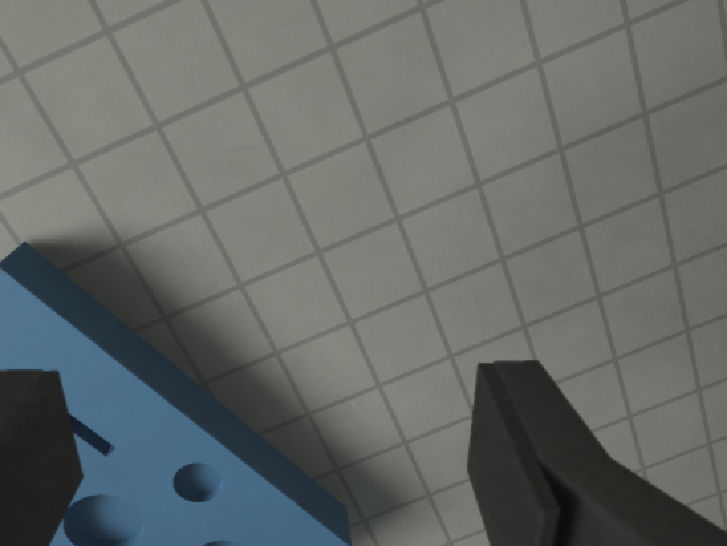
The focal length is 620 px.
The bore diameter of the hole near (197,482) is 15 millimetres.
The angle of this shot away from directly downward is 23°.
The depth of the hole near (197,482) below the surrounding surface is 5 millimetres.
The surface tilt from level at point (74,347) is 0°.
